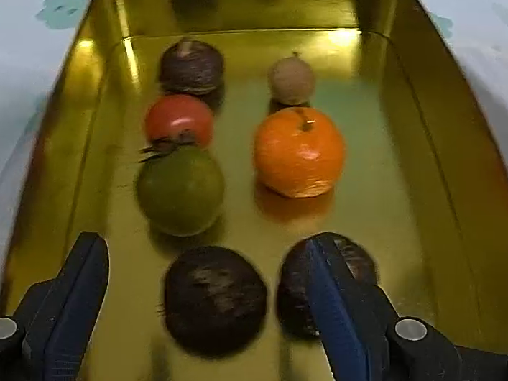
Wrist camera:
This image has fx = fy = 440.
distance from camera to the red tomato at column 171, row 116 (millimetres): 193
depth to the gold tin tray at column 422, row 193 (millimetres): 188
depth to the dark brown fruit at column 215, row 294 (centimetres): 14.0
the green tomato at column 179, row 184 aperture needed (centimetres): 3.5
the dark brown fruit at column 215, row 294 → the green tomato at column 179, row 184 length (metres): 0.046
